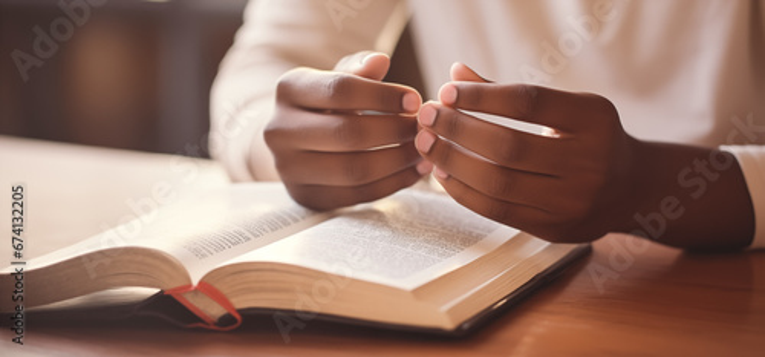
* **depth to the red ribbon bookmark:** 28 inches
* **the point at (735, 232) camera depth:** 33 inches
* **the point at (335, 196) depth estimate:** 34 inches
